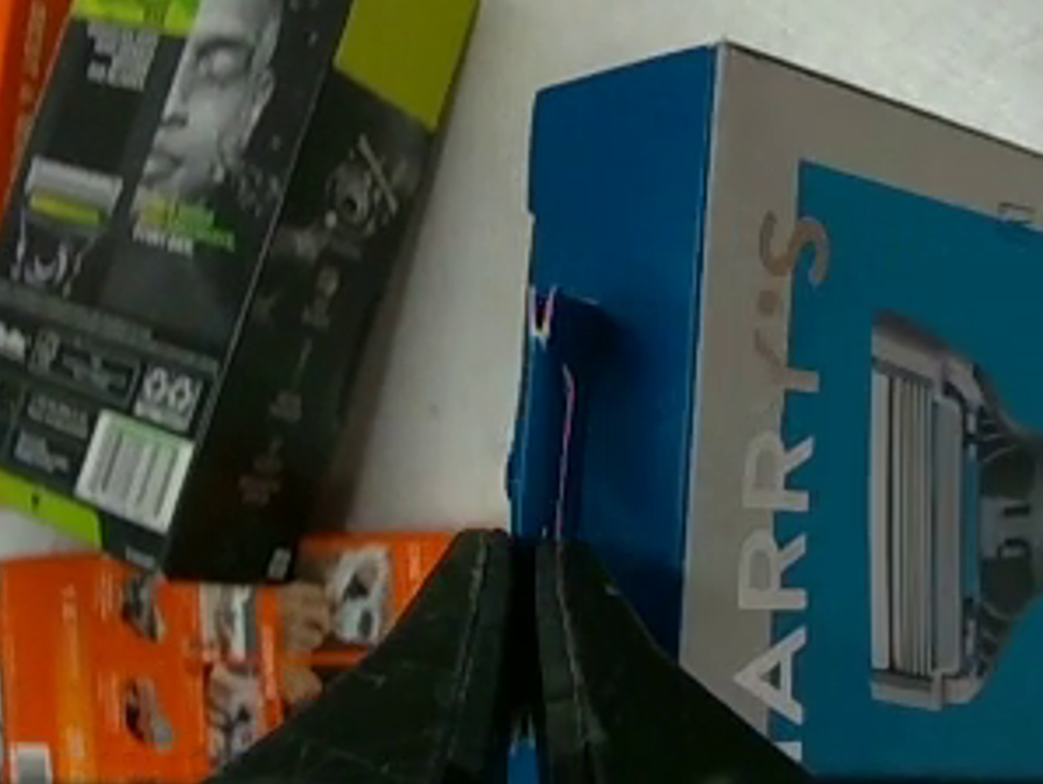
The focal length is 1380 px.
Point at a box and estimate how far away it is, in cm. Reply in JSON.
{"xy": [236, 127], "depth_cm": 35.7}
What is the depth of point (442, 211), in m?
0.402
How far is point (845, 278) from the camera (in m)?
0.167
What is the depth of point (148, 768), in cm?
41.2
